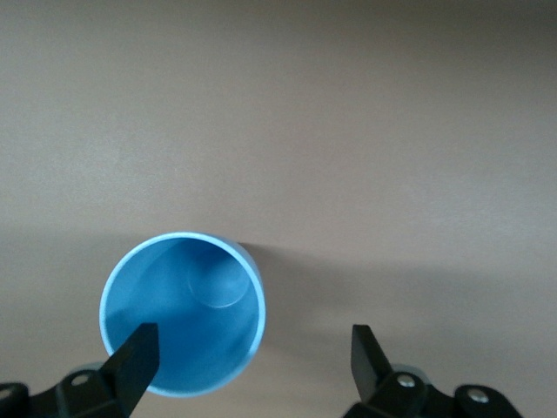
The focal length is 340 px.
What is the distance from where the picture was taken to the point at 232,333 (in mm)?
205

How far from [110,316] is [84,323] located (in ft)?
0.431

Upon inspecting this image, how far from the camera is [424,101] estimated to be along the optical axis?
0.880 feet

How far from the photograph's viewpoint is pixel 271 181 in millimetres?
265

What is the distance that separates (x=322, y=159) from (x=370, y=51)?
0.096 meters

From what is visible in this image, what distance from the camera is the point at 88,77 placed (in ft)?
0.871

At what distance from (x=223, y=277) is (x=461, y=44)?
10.46 inches

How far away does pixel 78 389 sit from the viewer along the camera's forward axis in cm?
10.0

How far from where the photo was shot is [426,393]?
0.100 m

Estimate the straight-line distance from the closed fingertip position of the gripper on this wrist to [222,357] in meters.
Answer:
0.028

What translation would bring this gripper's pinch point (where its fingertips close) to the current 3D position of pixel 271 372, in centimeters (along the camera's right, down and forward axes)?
(0.3, 6.6, 9.6)

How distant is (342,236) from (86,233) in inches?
7.89

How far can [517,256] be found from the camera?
265 millimetres

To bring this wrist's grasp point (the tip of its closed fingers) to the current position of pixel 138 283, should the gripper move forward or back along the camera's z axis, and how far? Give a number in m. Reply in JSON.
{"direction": "forward", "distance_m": 0.021}

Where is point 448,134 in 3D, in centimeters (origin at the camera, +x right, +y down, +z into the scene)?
(13.4, -6.1, 26.8)

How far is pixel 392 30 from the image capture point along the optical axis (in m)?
0.269

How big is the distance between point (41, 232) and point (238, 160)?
0.538 ft

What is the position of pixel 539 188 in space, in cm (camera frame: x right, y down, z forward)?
(20.7, -1.8, 26.7)

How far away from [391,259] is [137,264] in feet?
0.607

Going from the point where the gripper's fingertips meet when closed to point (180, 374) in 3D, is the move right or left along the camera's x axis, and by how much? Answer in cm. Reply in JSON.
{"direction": "left", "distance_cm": 3.8}

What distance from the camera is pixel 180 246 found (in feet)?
0.780

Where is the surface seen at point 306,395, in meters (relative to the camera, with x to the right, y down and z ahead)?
(0.020, 0.144, 0.260)
